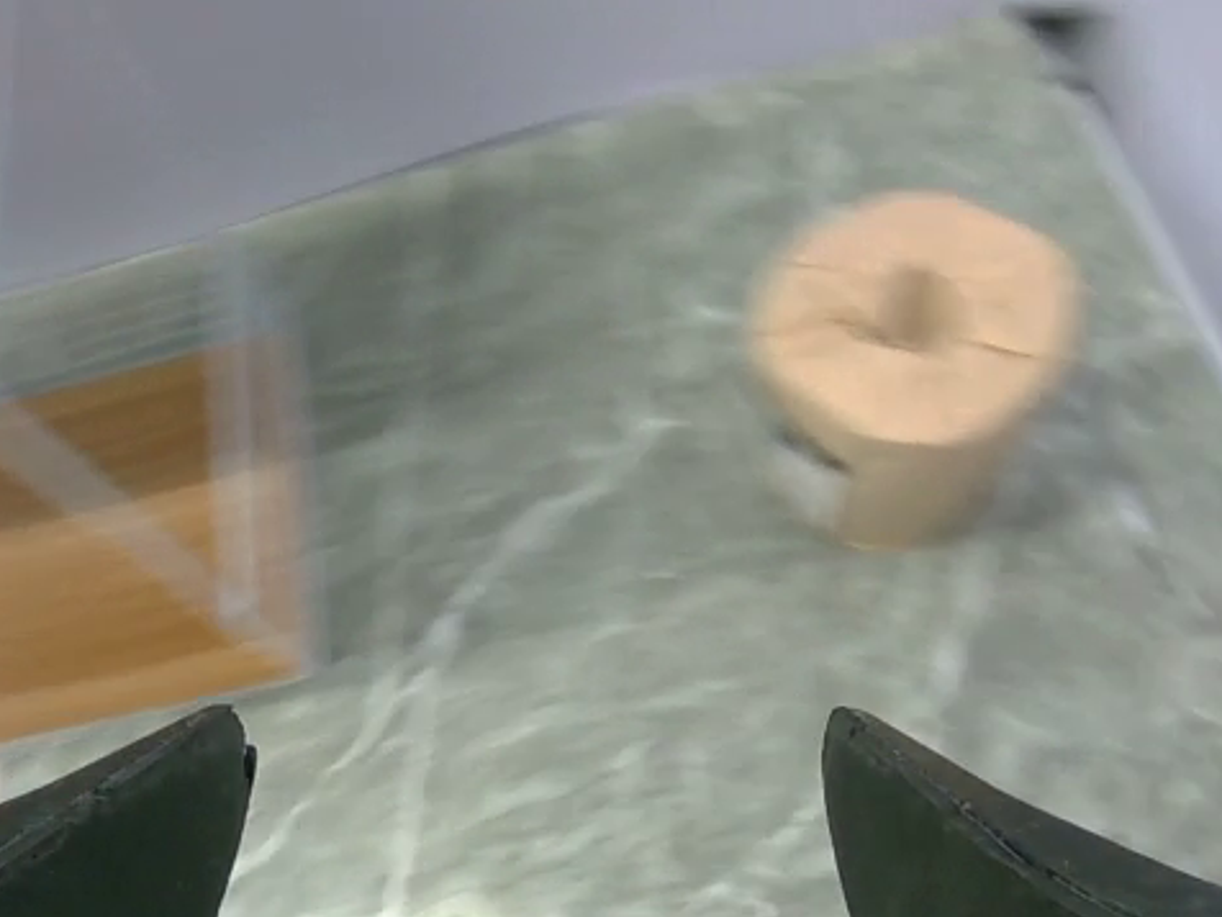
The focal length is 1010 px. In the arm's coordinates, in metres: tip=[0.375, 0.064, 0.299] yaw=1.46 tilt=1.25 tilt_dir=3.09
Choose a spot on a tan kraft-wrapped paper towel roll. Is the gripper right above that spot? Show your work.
Tan kraft-wrapped paper towel roll: at (915, 324)
Going straight down, the gripper lands at: (679, 906)
Gap right in the picture ≈ 0.100 m
Gap up in the picture ≈ 0.189 m
Picture right, in the arm's axes = (cos(yaw), sin(yaw)) = (cos(1.46), sin(1.46)) = (0.111, 0.994)
Picture up, in the arm's axes = (-sin(yaw), cos(yaw)) = (-0.994, 0.111)
Move = gap right × picture right + gap up × picture up = 0.100 × (0.111, 0.994) + 0.189 × (-0.994, 0.111) = (-0.177, 0.120) m
Goal = tip + move = (0.375, 0.064) + (-0.177, 0.120) = (0.198, 0.184) m
Distance to move = √((-0.177)² + 0.120²) = 0.214 m
Lined up (within 0.02 m)? 0.214 ≥ 0.02, so no
